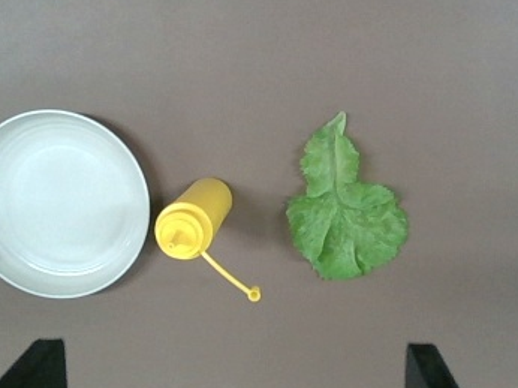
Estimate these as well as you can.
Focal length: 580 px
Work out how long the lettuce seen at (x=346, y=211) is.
About 14.2cm

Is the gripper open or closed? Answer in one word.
Open

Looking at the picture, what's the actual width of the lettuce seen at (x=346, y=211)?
About 9.4cm

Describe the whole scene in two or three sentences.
A white round plate, a yellow squeeze bottle with a tethered cap, and a green leaf are laid out on a plain brownish-grey surface. The plate is partly cut off at the left edge, the bottle lies beside it, and the leaf is to the right. Two dark gripper fingertips show at the bottom corners.

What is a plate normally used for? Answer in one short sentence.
It is used for serving and eating food.

